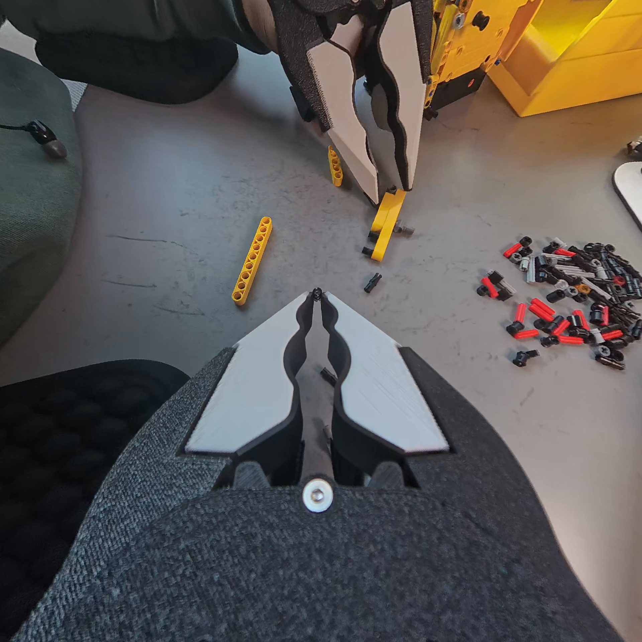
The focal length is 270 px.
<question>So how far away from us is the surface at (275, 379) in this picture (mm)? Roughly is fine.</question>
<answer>82 mm.</answer>
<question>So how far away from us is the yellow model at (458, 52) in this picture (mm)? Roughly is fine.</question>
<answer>215 mm.</answer>
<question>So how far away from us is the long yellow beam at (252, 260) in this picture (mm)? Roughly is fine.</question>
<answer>190 mm.</answer>
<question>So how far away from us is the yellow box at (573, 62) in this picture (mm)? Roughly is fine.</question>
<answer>223 mm.</answer>
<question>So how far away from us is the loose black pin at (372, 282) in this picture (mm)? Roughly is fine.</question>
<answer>190 mm.</answer>
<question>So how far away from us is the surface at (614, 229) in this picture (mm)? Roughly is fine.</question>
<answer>227 mm.</answer>
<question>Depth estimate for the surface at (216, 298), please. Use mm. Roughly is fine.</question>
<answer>186 mm.</answer>
